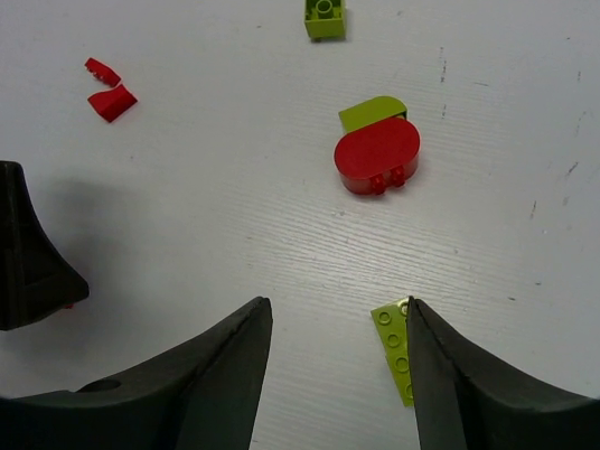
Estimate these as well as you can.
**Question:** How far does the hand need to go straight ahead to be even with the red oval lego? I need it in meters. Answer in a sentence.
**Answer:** Counting only the direction the gripper points, the red oval lego is ahead of the jaw tips by 0.174 meters.

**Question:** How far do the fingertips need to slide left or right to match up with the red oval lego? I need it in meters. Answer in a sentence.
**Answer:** Relative to the jaws, the side-to-side position of the red oval lego is 0.020 meters right.

